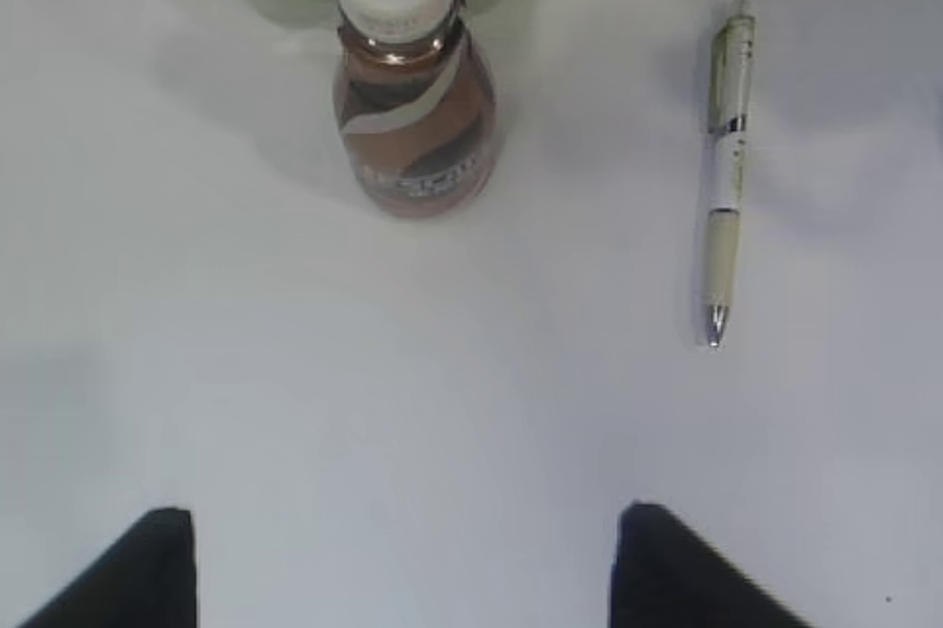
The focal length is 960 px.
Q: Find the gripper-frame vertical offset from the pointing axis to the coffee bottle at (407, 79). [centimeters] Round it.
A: 4 cm up.
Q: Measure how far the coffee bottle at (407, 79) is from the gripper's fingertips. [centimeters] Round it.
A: Approx. 19 cm.
